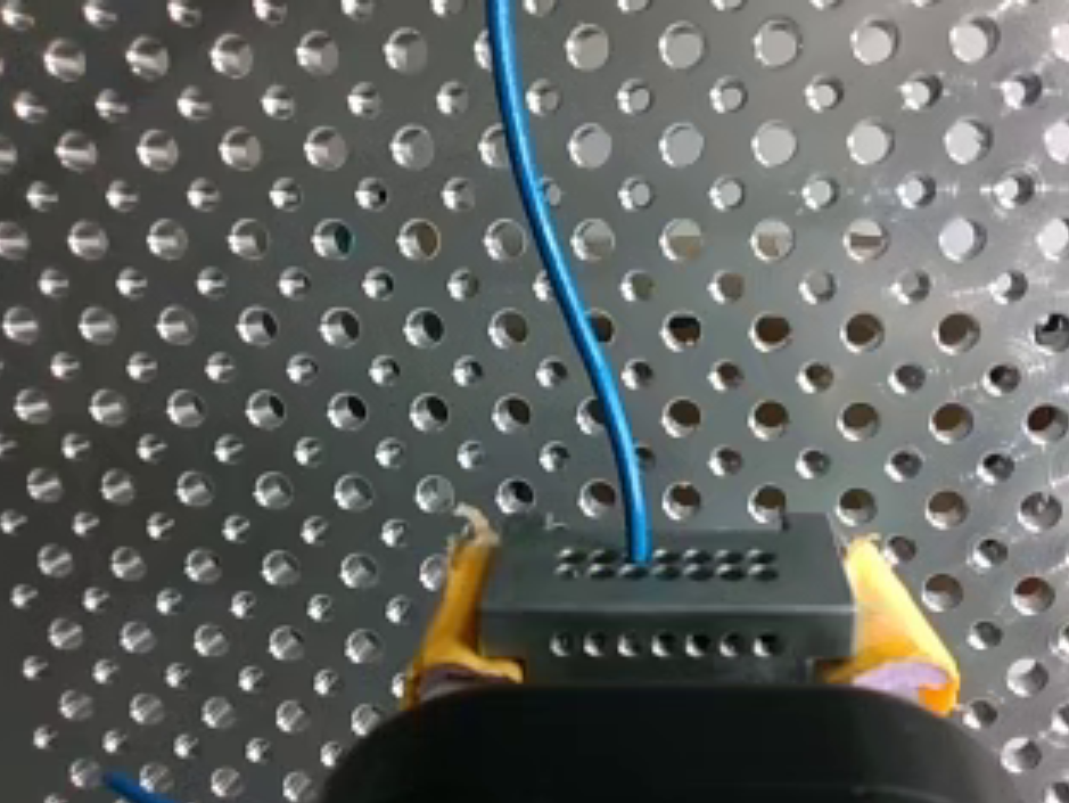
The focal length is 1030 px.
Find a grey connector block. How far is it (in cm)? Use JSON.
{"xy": [729, 613], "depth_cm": 10.8}
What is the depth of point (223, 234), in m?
0.238
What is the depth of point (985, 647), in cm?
24.1
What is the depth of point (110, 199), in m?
0.240
